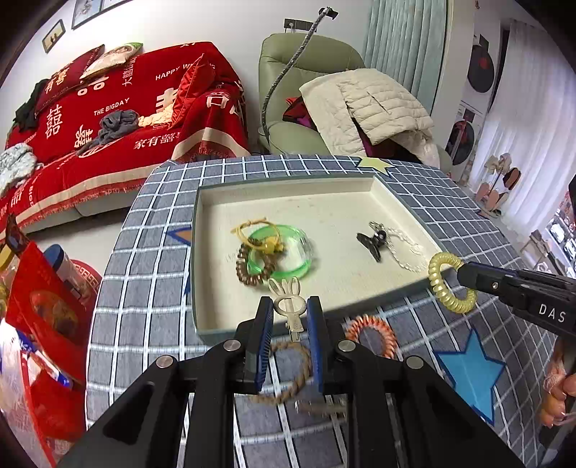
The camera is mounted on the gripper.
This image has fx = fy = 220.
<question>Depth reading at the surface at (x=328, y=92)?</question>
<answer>About 67.4 cm.</answer>
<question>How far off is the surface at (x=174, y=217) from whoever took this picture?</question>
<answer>About 28.3 cm.</answer>
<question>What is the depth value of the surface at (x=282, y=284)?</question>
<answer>About 13.7 cm.</answer>
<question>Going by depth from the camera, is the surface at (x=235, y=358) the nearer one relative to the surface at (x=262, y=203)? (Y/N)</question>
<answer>Y.</answer>
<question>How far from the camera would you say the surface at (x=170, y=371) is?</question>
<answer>About 5.6 cm.</answer>
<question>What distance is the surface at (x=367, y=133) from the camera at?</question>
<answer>About 62.4 cm.</answer>
